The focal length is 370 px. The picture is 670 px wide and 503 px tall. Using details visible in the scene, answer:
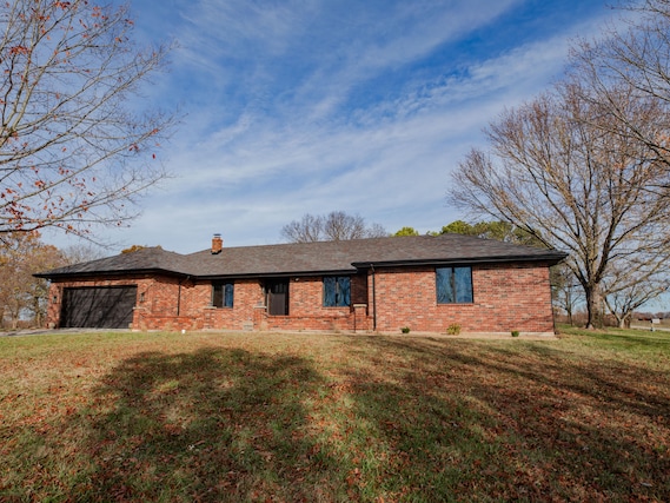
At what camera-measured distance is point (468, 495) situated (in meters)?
3.57

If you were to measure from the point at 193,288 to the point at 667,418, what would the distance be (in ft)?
67.0

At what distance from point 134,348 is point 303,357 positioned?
4772mm

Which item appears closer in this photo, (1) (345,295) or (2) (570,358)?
(2) (570,358)

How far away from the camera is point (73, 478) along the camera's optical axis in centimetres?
366

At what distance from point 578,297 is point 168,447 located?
36445 mm

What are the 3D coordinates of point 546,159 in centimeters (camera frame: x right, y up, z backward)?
(1189, 514, -2099)

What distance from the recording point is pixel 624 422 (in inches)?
216

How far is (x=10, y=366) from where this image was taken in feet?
24.8

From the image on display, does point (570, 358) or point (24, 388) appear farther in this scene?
point (570, 358)

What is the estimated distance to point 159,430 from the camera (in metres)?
4.68

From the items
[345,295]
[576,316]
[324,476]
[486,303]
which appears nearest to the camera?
[324,476]

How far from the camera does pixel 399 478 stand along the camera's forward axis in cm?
383

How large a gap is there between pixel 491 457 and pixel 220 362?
574 cm

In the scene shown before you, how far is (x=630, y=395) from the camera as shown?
678cm

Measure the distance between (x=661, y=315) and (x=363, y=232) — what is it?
39535 millimetres

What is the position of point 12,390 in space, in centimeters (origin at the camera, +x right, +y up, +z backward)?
(-525, -226, -595)

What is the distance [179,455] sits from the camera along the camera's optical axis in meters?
4.12

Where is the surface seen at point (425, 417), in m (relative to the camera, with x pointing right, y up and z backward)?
(1.29, -2.37, -5.31)

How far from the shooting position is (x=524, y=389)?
6870 millimetres

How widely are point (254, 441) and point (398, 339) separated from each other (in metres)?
8.63

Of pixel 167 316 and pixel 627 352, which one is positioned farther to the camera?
pixel 167 316

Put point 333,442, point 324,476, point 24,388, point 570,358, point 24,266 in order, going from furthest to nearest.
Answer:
point 24,266 > point 570,358 > point 24,388 > point 333,442 > point 324,476
